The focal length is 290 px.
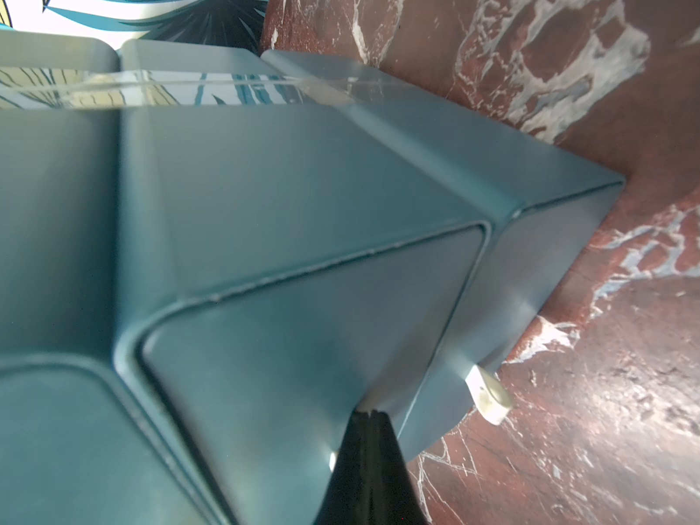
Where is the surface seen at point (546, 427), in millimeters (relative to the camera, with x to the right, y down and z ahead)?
(108, 85, 157)

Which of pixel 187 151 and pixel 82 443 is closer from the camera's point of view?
pixel 82 443

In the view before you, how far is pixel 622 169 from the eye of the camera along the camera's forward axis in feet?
0.340

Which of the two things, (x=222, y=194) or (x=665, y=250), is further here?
(x=665, y=250)

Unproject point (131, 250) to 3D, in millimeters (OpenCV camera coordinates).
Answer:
(-37, -2, 52)

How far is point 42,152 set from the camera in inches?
2.86

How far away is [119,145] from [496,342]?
0.152 m

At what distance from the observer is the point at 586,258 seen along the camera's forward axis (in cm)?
12.1

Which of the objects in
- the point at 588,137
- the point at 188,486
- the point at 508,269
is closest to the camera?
the point at 188,486

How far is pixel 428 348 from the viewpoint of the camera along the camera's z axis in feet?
0.310

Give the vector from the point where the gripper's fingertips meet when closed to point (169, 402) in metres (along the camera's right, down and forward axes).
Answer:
(-0.036, -0.027, -0.044)

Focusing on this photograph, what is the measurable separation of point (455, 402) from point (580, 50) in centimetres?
15.9

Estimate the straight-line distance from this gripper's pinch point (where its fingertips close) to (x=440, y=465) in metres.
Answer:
0.223

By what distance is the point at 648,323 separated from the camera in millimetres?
108

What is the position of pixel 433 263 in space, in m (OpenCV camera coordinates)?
(0.020, 0.000, 0.068)

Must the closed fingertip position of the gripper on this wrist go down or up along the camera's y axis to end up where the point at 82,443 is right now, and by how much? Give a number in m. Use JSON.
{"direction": "up", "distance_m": 0.023}

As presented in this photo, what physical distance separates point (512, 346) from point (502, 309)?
2.44 inches

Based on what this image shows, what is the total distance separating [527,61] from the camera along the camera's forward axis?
4.88 inches

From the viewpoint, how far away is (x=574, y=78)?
0.110m

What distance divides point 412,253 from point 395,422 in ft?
0.287

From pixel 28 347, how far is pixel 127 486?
1.42 inches

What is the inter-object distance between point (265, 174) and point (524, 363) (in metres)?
0.165

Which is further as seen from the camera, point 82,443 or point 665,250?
point 665,250

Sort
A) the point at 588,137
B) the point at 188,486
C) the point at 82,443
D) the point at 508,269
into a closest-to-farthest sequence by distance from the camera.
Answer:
the point at 82,443
the point at 188,486
the point at 508,269
the point at 588,137

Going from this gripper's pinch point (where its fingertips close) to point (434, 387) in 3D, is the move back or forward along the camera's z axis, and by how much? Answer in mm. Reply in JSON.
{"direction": "forward", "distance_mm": 28}

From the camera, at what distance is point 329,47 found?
266 mm

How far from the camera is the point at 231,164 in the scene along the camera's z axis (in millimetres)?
73
